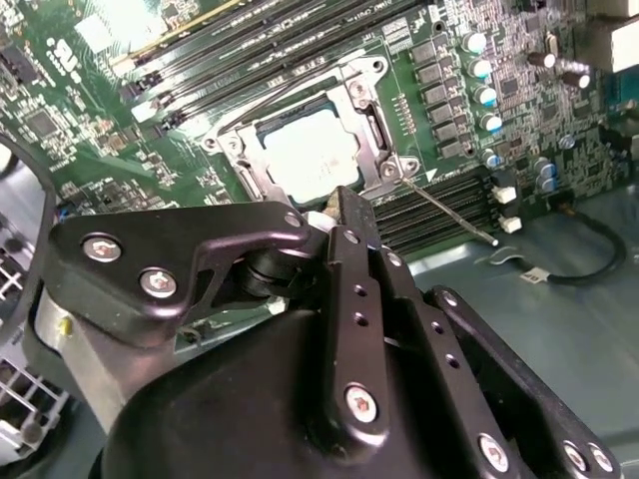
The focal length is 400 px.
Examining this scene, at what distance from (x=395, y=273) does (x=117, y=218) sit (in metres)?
0.07

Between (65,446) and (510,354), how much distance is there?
285mm

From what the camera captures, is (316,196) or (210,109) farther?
(316,196)

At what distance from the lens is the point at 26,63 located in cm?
19.1

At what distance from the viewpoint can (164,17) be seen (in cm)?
18.2

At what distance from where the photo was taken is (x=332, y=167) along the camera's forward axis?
214 mm

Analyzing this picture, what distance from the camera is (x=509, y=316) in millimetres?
199

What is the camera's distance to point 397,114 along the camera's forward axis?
0.21 m

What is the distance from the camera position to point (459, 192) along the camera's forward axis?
230 mm

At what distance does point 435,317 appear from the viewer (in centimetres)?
9.9

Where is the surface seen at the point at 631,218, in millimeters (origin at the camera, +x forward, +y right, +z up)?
(197, 158, 9)

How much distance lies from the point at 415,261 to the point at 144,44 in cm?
19.5

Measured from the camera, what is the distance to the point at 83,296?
0.07m

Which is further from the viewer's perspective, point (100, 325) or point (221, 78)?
point (221, 78)

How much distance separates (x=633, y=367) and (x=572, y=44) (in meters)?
0.15

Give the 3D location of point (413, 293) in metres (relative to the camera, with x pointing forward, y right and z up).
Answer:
(0.112, 0.027, -0.016)

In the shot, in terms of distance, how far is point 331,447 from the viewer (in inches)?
2.38

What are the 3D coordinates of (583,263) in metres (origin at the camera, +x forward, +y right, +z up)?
(0.201, 0.136, -0.014)

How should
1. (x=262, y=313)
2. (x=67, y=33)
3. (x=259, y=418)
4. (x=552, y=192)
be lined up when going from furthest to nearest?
1. (x=262, y=313)
2. (x=552, y=192)
3. (x=67, y=33)
4. (x=259, y=418)

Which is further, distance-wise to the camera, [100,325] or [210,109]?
[210,109]

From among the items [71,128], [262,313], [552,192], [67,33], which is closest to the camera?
[67,33]

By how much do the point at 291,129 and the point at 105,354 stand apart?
156 millimetres

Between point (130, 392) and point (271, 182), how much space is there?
16.5cm
